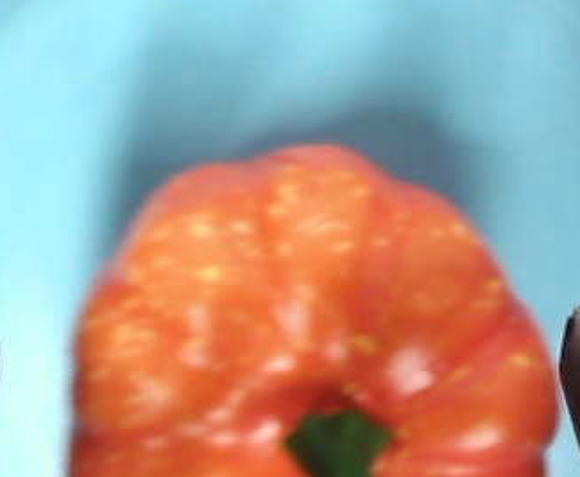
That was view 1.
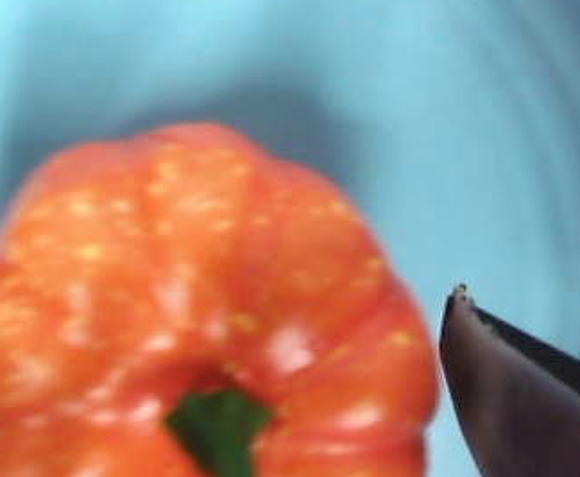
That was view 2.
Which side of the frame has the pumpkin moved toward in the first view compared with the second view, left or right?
Right
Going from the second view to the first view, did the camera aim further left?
Yes
